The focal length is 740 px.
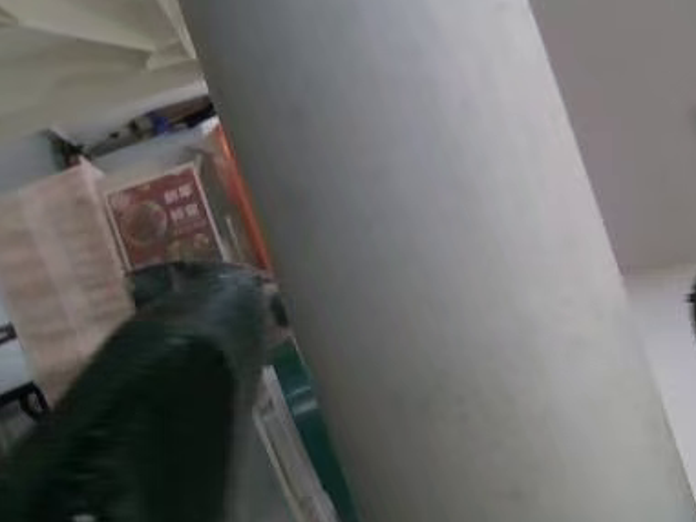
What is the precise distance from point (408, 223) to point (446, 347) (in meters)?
0.013

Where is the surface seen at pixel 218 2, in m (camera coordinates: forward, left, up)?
(0.078, 0.014, 0.027)

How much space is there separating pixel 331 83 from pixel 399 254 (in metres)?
0.019

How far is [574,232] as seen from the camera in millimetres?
79

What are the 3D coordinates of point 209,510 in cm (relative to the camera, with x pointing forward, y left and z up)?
(8.0, 1.4, -2.5)

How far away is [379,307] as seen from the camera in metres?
0.077

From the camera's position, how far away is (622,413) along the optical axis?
0.257 ft

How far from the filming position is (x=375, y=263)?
3.01 inches

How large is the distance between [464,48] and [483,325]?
0.028 m

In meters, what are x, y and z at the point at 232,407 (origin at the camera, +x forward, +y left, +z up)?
(0.081, 0.012, -0.015)

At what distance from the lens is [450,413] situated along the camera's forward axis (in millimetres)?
76

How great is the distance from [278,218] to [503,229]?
2.6 cm

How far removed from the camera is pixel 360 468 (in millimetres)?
87

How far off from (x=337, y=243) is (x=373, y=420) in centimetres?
2.0

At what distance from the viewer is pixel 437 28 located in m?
0.072

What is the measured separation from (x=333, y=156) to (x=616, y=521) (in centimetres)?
4.8

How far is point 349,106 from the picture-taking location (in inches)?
2.89

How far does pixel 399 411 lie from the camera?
0.078 meters
